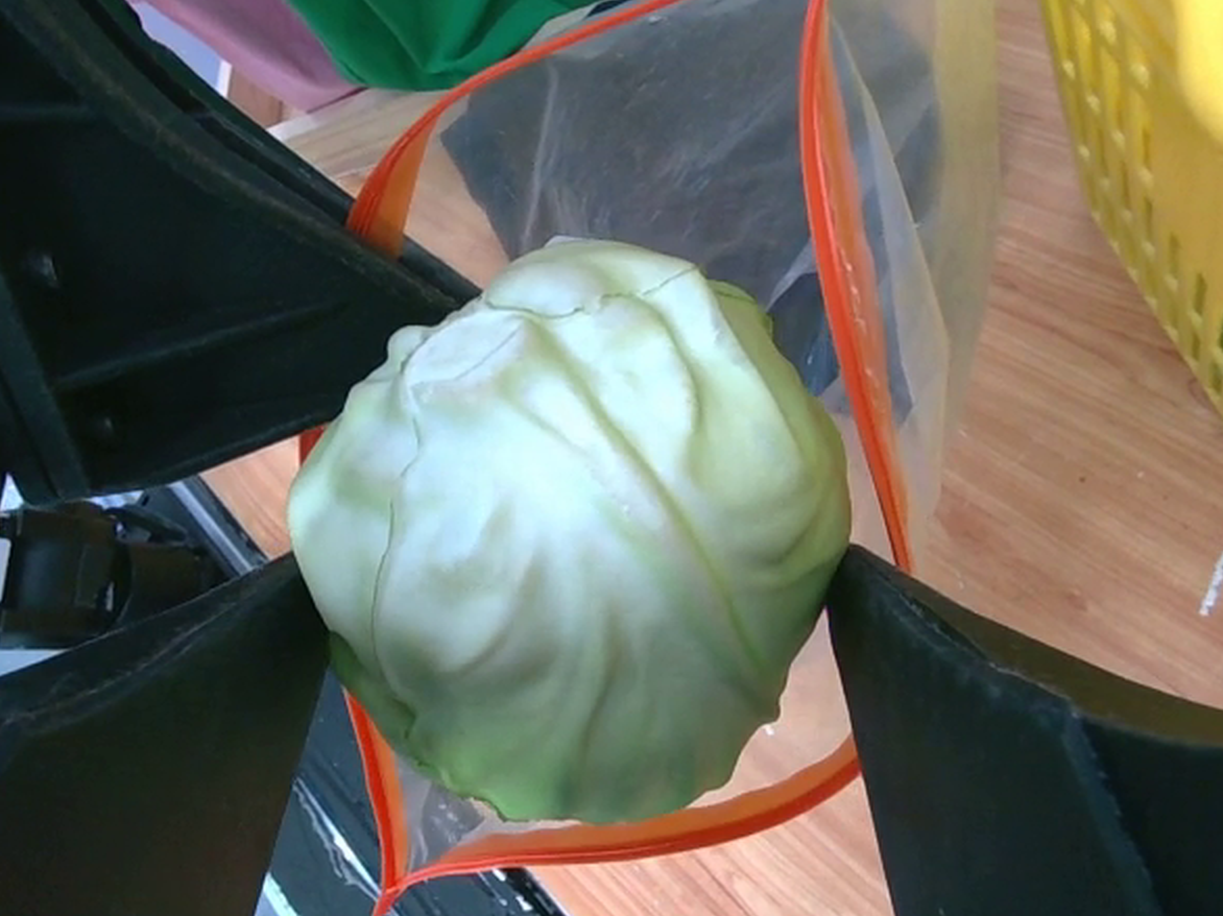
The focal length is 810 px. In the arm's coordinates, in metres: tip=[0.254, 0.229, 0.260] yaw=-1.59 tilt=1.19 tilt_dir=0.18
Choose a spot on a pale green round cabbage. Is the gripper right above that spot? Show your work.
Pale green round cabbage: at (583, 516)
Spot straight below the gripper: (582, 565)
Offset right in the picture ≈ 0.022 m
Offset up in the picture ≈ -0.001 m
Picture right, in the arm's axes = (cos(yaw), sin(yaw)) = (cos(-1.59), sin(-1.59)) = (-0.019, -1.000)
Picture up, in the arm's axes = (-sin(yaw), cos(yaw)) = (1.000, -0.019)
Move = offset right × picture right + offset up × picture up = 0.022 × (-0.019, -1.000) + (-0.001) × (1.000, -0.019) = (-0.001, -0.022) m
New position = tip + move = (0.254, 0.229) + (-0.001, -0.022) = (0.253, 0.207) m
Length of the move = √((-0.001)² + (-0.022)²) = 0.022 m
Lined up (within 0.02 m)? 0.022 ≥ 0.02, so no
